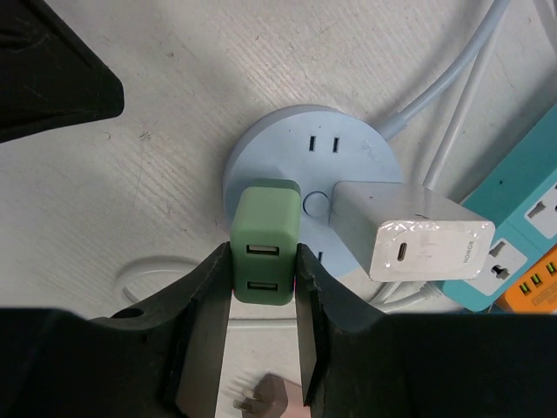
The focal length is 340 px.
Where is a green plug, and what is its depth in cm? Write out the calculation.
Location: (265, 224)
Edge pixels: (231, 238), (297, 244)
Apparent size = √((297 − 231)² + (244 − 238)²) = 66 px
True size ≈ 2.5 cm
Depth = focal length × true size / apparent size = 340 × 2.5 / 66 = 12.9 cm
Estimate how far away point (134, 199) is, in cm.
20.0
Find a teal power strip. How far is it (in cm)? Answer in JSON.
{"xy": [515, 198], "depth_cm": 19.1}
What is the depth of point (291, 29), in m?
0.181
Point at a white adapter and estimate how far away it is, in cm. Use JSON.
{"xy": [406, 234], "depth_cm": 13.8}
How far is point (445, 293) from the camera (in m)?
0.209
